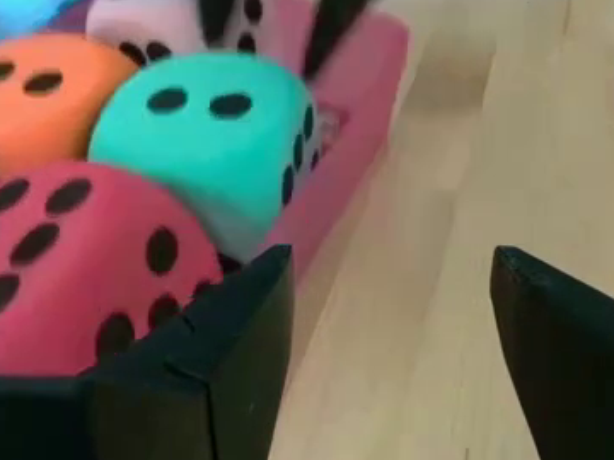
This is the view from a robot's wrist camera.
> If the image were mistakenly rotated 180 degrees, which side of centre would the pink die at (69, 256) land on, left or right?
right
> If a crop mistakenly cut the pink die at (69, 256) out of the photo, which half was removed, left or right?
left
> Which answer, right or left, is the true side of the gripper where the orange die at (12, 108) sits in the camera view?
left
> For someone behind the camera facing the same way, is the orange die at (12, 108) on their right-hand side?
no
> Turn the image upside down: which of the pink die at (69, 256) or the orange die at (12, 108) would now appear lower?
the orange die
